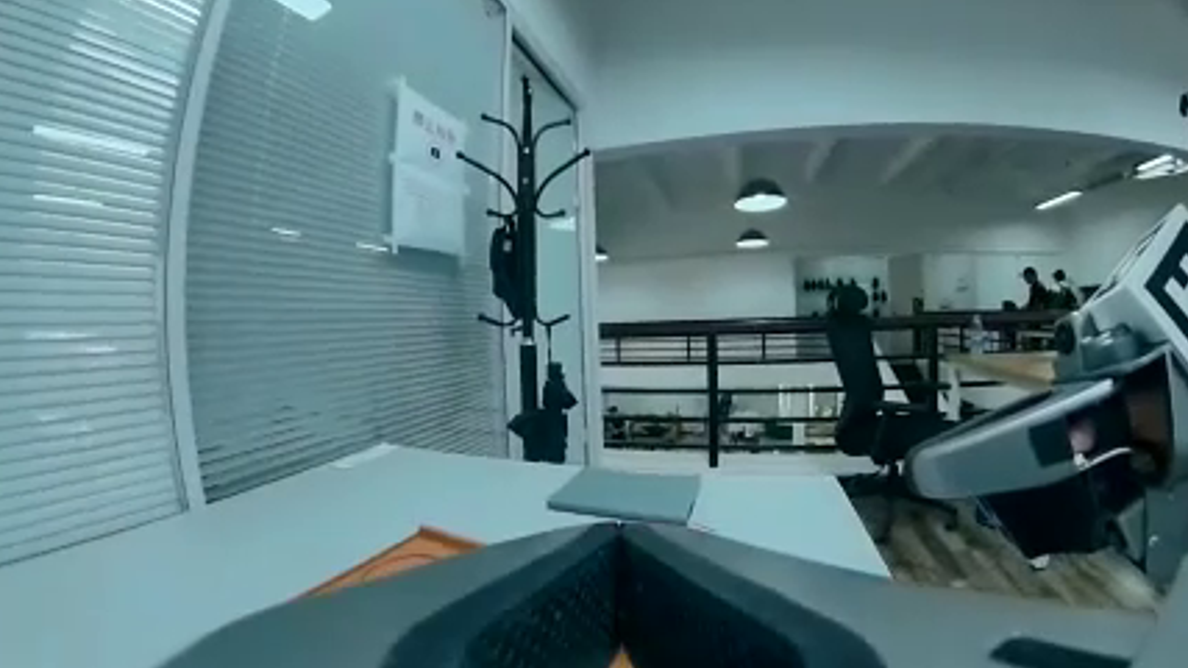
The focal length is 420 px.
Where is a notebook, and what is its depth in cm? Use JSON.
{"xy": [627, 496], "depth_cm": 63.8}
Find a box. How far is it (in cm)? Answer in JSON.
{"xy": [385, 563], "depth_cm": 34.5}
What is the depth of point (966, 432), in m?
0.164
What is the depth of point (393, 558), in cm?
35.5
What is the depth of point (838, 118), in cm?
225.0
